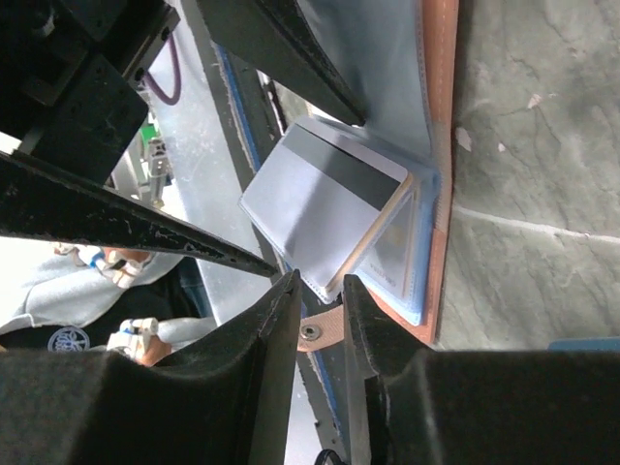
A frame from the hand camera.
Of the spot at (130, 62) and the spot at (305, 324), the camera is farther from the spot at (305, 324).
The z-distance from the camera to the spot at (409, 189) is 0.152 m.
The segment joining the spot at (512, 129) and the spot at (311, 266) has a length of 0.086 m.
A string stretched from the spot at (305, 324) to the spot at (310, 398) would measure 0.185 m.
